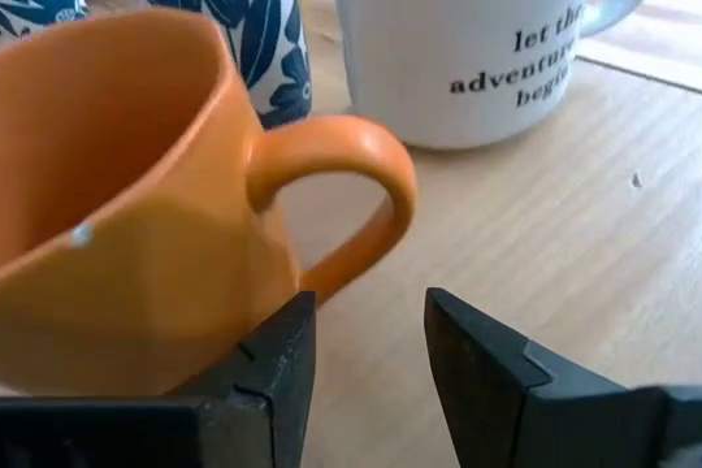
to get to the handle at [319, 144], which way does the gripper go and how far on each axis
1.3 centimetres left, 4.3 centimetres up and 1.2 centimetres back from the fingertips.
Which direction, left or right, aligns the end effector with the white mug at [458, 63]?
Confirmed: right.
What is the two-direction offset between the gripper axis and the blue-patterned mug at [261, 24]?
The offset is 4.8 centimetres left and 8.2 centimetres up.
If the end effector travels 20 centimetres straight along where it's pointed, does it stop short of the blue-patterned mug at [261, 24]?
Nope.
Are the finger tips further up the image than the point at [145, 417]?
Yep.
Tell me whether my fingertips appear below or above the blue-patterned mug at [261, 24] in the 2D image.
In the 2D image, the fingertips are below the blue-patterned mug at [261, 24].
